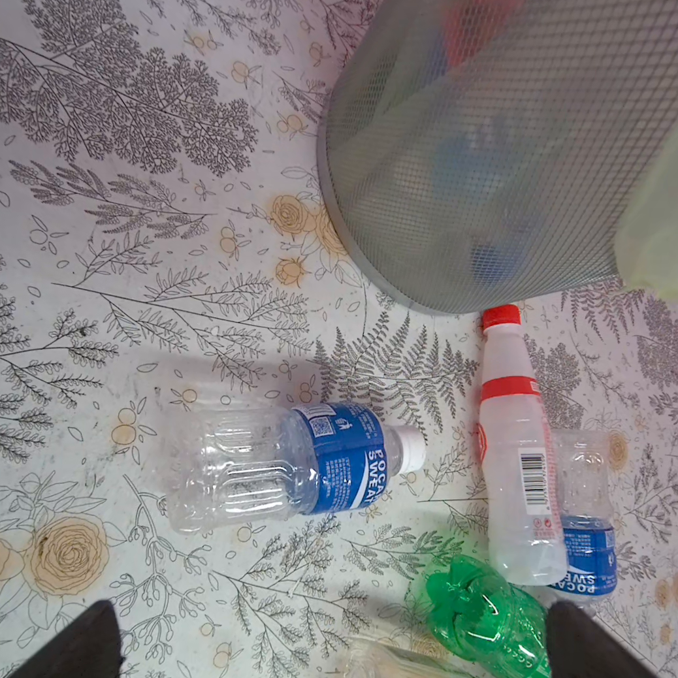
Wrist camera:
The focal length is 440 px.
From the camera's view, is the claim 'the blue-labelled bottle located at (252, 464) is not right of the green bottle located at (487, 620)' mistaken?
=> No
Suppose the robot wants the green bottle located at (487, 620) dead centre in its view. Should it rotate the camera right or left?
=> Right
